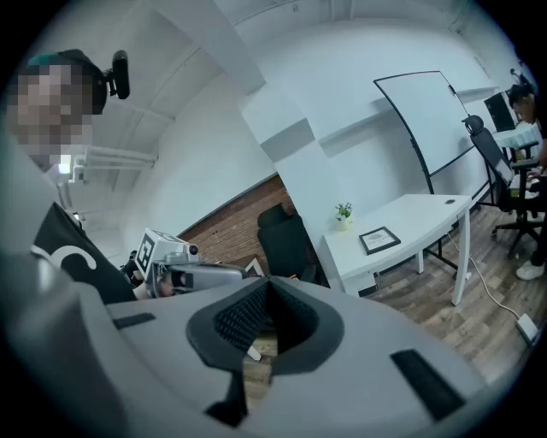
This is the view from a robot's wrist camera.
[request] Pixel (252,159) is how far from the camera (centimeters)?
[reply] Around 118.0 cm.
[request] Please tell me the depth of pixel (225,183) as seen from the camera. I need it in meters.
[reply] Somewhere near 1.288 m.
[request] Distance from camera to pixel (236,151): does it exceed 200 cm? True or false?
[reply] False.
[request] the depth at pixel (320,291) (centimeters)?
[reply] It's 7.7 cm away.
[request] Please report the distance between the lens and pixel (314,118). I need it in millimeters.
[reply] Somewhere near 941 mm.
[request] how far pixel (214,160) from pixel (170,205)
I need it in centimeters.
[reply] About 98.6 cm.
